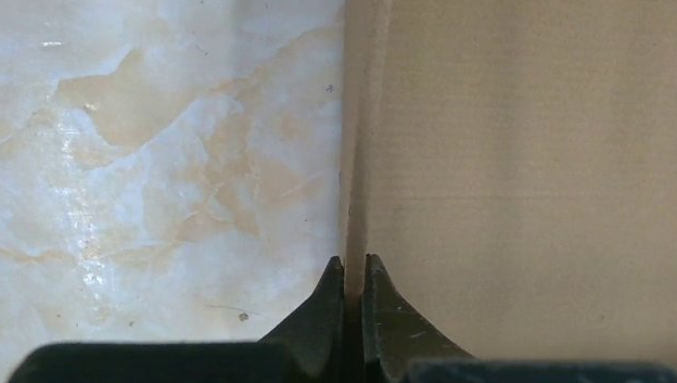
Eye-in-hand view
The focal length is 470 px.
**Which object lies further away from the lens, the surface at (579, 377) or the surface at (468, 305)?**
The surface at (468, 305) is farther.

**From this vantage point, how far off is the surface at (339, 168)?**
I'd say 176 millimeters.

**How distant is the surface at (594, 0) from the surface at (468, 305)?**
Around 125 millimeters.

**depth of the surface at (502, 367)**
33 millimeters from the camera.

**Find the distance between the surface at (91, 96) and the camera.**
Depth: 158 millimeters.

